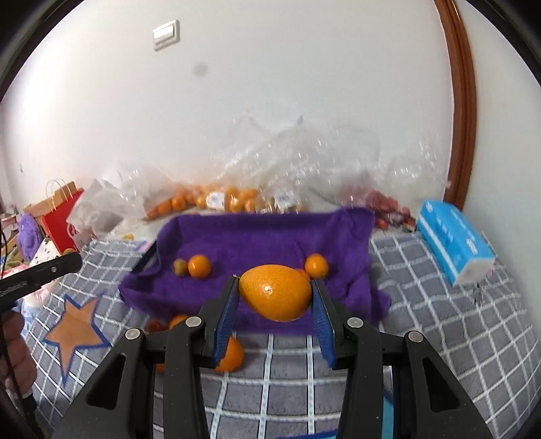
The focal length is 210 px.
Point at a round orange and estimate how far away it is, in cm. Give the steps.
Position in the image: (200, 267)
Edge pixels: (199, 254), (199, 279)
Size in pixels = 279 - 254 = 25 px
Real size ≈ 3.5 cm
Depth = focal length * real size / size in pixels = 210 * 3.5 / 25 = 29.4 cm
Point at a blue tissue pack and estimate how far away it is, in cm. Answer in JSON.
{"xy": [440, 215], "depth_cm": 26.0}
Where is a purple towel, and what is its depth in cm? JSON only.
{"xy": [237, 242], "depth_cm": 36.0}
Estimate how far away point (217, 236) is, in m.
0.38
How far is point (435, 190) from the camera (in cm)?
44.0
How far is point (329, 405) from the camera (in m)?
0.14
